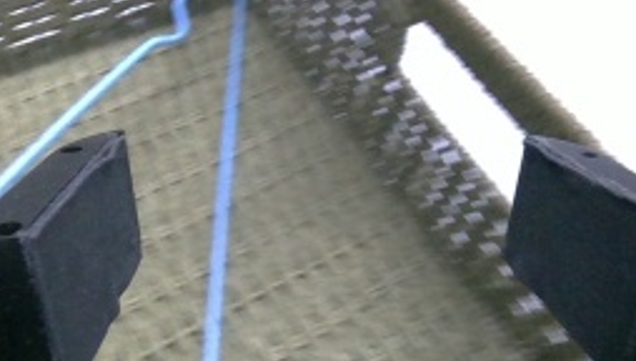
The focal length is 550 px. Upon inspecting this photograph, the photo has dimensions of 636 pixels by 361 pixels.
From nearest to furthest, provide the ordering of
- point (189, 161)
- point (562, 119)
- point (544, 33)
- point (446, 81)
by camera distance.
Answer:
point (562, 119) → point (189, 161) → point (446, 81) → point (544, 33)

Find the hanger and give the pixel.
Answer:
(219, 231)

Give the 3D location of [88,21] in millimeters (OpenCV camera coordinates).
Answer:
(-127, -88, 302)

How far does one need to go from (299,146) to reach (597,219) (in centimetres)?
20.4

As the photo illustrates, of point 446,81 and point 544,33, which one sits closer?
point 446,81

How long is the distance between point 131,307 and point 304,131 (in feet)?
0.412

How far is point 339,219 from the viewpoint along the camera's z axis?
0.264m

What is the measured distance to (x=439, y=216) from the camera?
0.831 feet

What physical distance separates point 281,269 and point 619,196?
0.574 feet

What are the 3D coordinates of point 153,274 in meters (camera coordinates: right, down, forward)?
(-0.072, 0.041, 0.232)

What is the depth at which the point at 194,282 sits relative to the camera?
0.234 m

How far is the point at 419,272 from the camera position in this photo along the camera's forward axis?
0.255 metres

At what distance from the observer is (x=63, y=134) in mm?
265

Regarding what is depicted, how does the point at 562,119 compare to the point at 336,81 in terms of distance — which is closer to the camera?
the point at 562,119

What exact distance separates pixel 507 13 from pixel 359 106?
0.169 meters

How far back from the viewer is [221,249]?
245mm

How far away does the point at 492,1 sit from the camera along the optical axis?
1.277 ft

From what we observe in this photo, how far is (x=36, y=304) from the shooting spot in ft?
0.238
